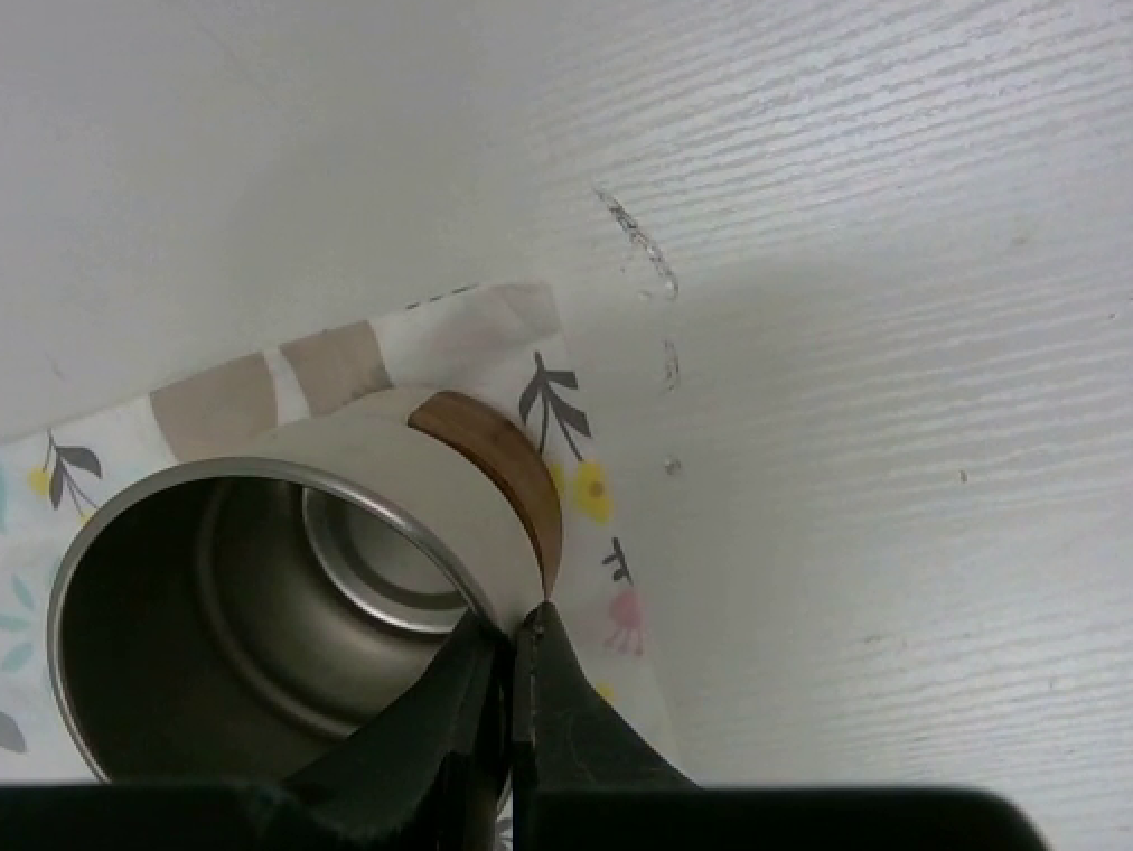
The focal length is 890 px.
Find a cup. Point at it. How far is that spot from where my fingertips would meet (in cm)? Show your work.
Where the fingertips would meet: at (515, 620), depth ≈ 14.9 cm
Cup: at (256, 599), depth ≈ 18.7 cm
Ahead = object depth - fingertip depth = 18.7 - 14.9 = 3.8 cm
Right of the fingertips ≈ -5.6 cm
Down from the fingertips ≈ 0.0 cm
Straight-line distance = sqrt(ahead^2 + right^2 + down^2) = sqrt(3.8^2 + (-5.6)^2 + 0.0^2) = 6.8 cm
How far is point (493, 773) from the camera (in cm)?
7.9
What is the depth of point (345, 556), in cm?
20.1
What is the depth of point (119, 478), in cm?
23.2
